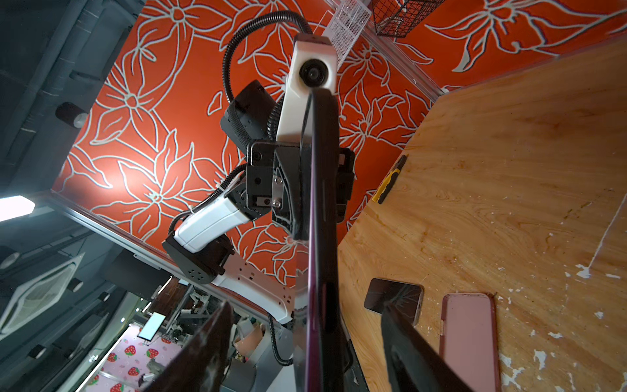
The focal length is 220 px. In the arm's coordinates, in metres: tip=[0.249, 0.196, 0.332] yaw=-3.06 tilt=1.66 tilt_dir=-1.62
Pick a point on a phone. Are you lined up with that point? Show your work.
Phone: pixel (399, 293)
Going straight down, the gripper lands at: (304, 315)
Error right in the picture ≈ -0.090 m (measured parallel to the ground, though from here the point appears right of the landing spot)
Error up in the picture ≈ 0.302 m
Picture right, in the arm's axes = (cos(yaw), sin(yaw)) = (cos(-3.06), sin(-3.06)) = (-0.997, -0.082)
Picture up, in the arm's axes = (-sin(yaw), cos(yaw)) = (0.082, -0.997)
Move = error right × picture right + error up × picture up = -0.090 × (-0.997, -0.082) + 0.302 × (0.082, -0.997) = (0.114, -0.294) m
Target = tip + move = (0.249, 0.196) + (0.114, -0.294) = (0.363, -0.098) m
Length of the move = √(0.114² + (-0.294)²) = 0.315 m
Lined up (within 0.02 m)? 0.315 ≥ 0.02, so no
